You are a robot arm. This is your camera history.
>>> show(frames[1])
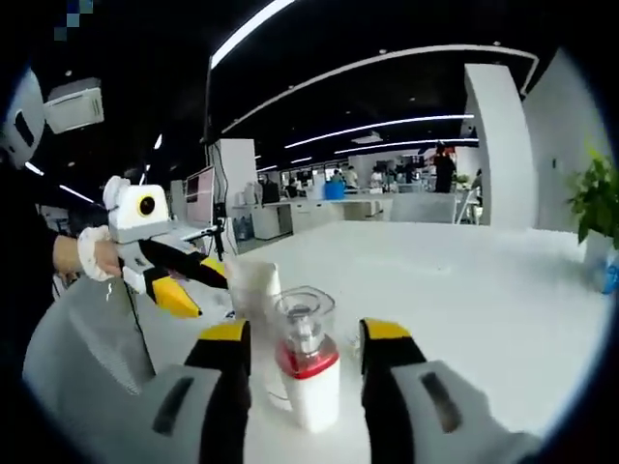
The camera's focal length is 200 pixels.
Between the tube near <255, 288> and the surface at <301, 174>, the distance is 547.3 cm.
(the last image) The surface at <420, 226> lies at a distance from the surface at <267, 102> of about 341.8 cm.
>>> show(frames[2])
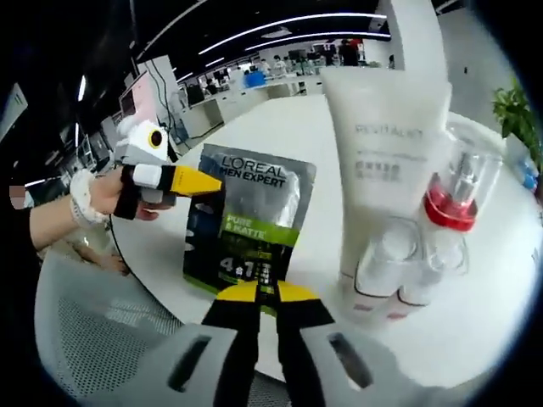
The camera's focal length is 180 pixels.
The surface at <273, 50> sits 364.4 cm from the camera.
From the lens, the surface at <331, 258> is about 18.9 cm away.
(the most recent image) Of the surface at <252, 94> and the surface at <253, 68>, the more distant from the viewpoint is the surface at <253, 68>.
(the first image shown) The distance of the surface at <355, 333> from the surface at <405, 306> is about 11.7 cm.
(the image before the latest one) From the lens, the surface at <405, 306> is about 33.0 cm away.
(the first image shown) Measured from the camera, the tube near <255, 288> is 13.3 cm away.
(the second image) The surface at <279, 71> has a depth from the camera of 384.8 cm.
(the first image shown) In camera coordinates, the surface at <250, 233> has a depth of 422.8 cm.
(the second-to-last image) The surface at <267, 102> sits 309.4 cm from the camera.
